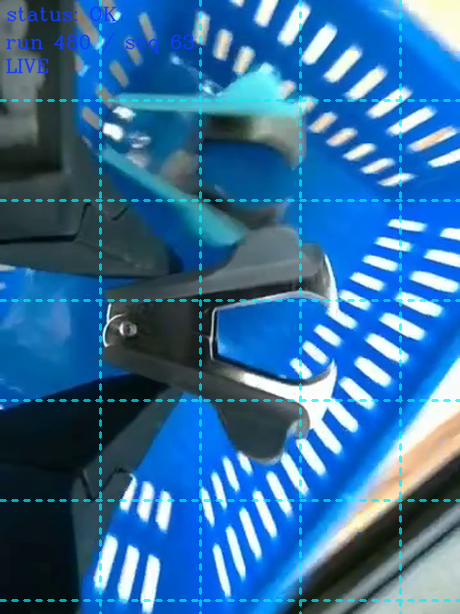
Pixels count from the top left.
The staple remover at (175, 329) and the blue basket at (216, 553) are 8.4 cm apart.
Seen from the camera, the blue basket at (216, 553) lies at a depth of 13.4 cm.
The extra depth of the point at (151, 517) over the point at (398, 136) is 2.7 cm.
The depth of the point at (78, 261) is 7.8 cm.
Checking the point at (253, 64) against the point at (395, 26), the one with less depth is the point at (395, 26).
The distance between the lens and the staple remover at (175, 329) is 9.3 cm.
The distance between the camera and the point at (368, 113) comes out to 10.6 cm.
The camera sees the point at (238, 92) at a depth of 10.9 cm.
